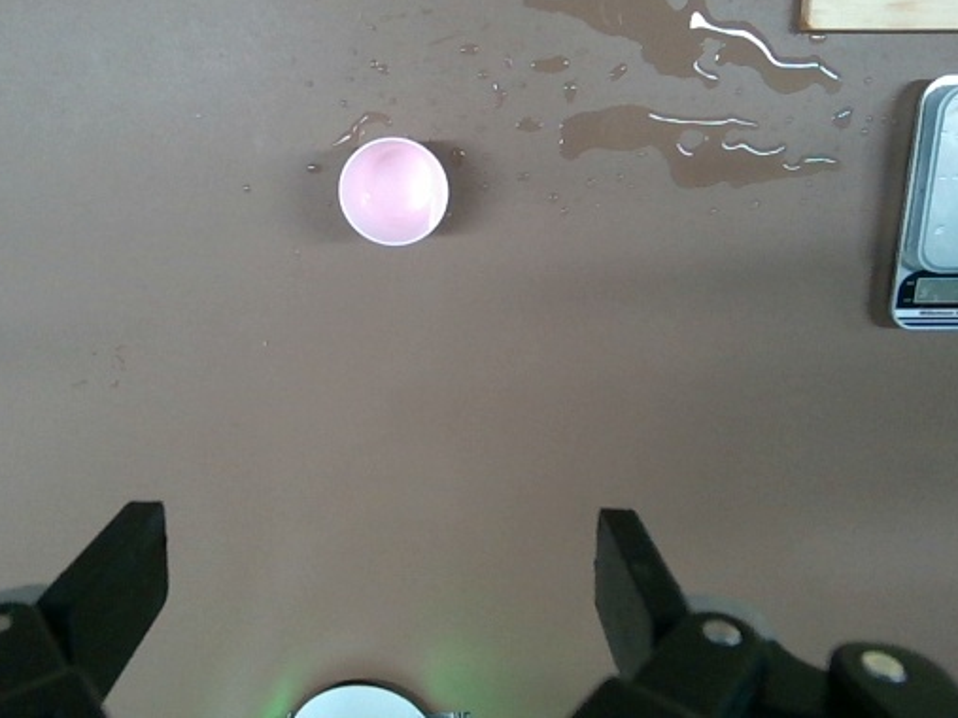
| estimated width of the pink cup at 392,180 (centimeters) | 8 |
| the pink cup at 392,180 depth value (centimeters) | 56 |
